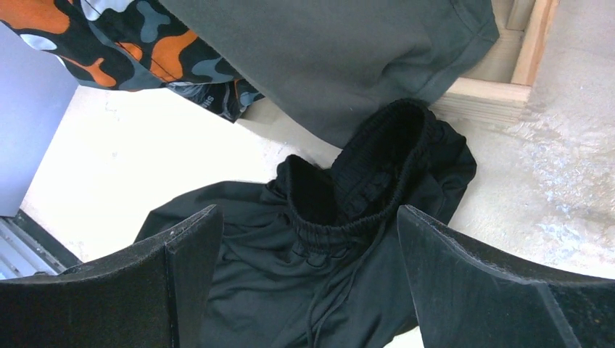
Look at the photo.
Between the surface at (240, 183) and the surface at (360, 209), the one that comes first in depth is the surface at (360, 209).
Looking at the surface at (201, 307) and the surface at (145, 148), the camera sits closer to the surface at (201, 307).
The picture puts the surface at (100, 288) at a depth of 6 centimeters.
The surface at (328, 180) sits 34 centimeters from the camera.
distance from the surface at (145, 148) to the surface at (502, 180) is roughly 47 centimeters
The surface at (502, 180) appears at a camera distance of 29 centimeters.
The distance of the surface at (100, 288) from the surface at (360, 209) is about 23 centimeters.
